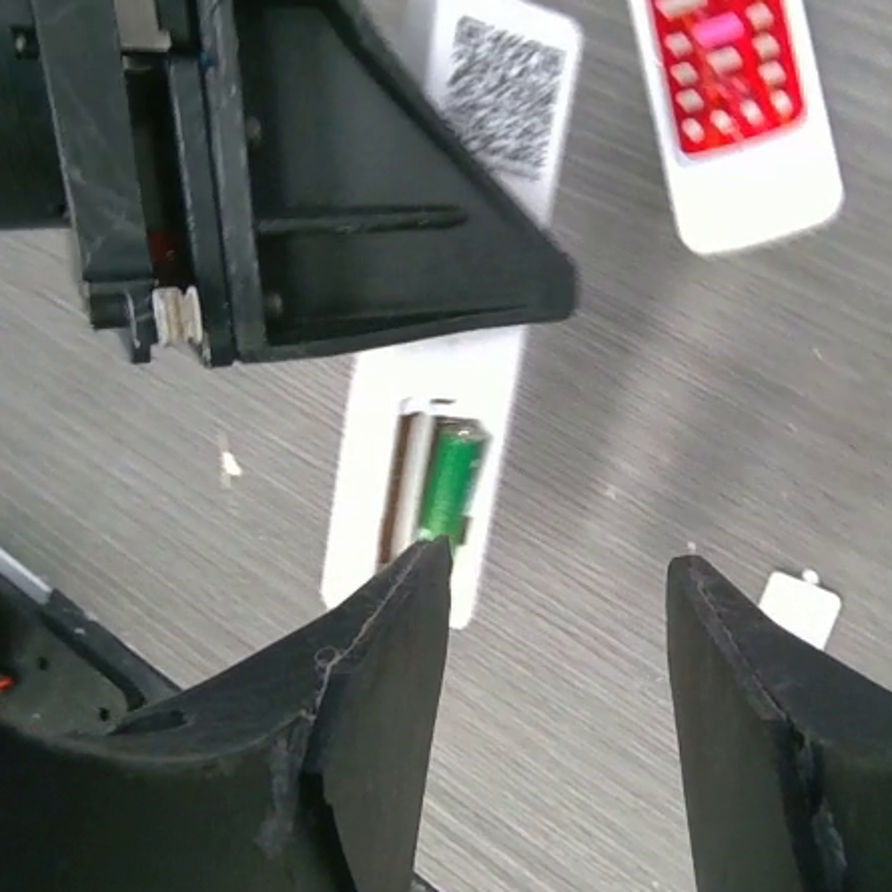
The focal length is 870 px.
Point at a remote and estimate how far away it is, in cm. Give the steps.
Location: (724, 37)
Edge pixels: (656, 125), (821, 90)
Span in the image = √((821 − 656)² + (125 − 90)²) = 169 px
True span ≈ 5.3 cm
Depth = focal length × true span / span in the image = 870 × 5.3 / 169 = 27.3 cm
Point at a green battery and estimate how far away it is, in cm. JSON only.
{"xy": [458, 454], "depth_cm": 20.6}
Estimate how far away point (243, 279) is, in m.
0.15
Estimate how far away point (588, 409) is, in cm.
31.5
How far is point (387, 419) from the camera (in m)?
0.20
